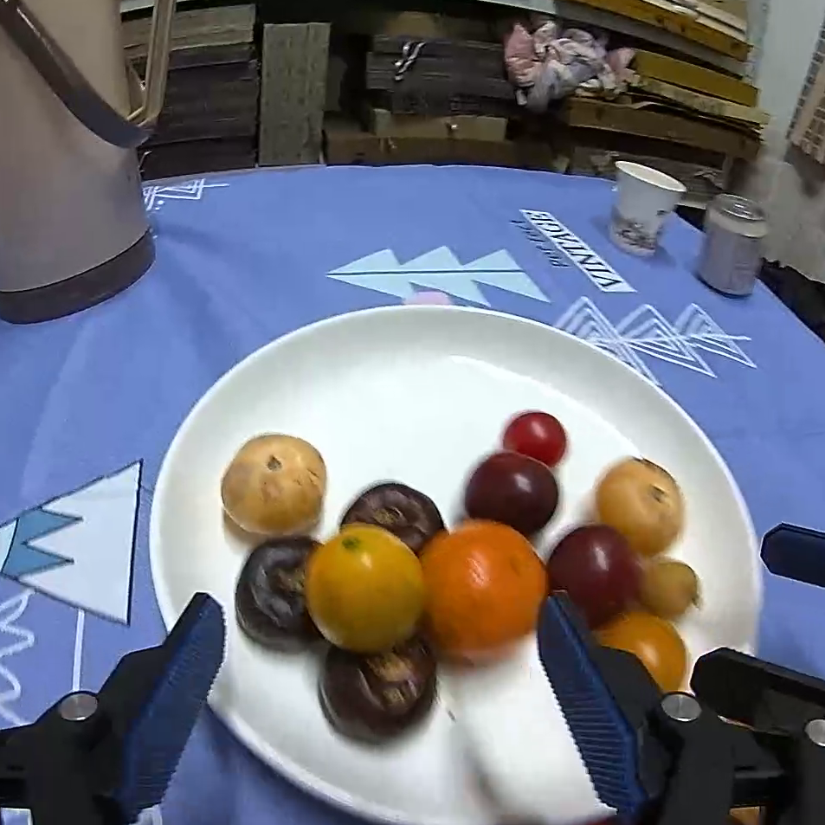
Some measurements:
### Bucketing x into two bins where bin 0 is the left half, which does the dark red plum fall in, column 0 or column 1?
Column 1.

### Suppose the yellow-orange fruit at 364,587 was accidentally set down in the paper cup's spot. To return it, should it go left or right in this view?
Left.

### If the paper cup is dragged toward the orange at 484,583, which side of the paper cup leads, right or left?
Left.

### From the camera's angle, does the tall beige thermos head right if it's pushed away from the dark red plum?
No.

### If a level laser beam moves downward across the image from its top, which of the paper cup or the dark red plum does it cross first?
The paper cup.

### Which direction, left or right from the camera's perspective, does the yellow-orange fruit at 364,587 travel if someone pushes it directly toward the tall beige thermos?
Left.

